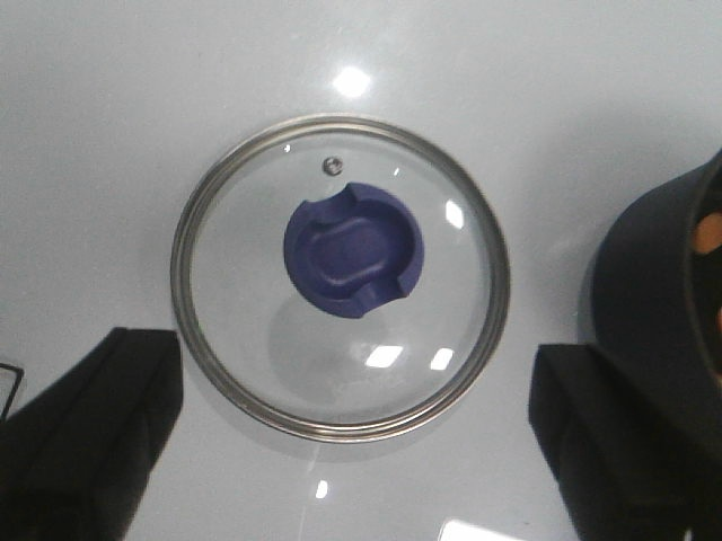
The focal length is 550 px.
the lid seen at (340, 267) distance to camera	24.7 cm
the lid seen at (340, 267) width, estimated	17.9 cm
